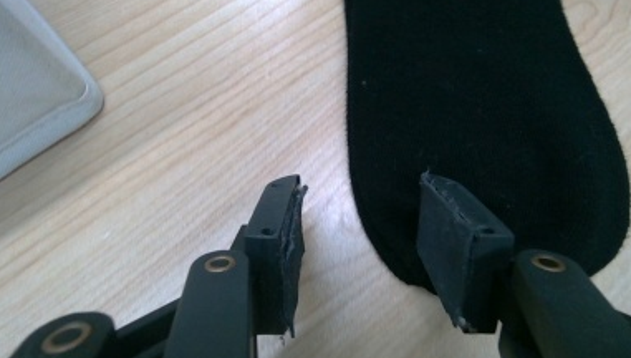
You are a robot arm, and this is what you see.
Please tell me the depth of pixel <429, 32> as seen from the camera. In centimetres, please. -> 13.6 cm
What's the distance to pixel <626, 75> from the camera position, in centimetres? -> 13.4 cm
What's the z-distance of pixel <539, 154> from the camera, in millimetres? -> 103 mm
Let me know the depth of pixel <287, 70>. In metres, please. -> 0.144 m
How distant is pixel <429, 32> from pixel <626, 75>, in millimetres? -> 77 mm
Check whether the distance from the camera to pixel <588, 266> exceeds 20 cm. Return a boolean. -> false
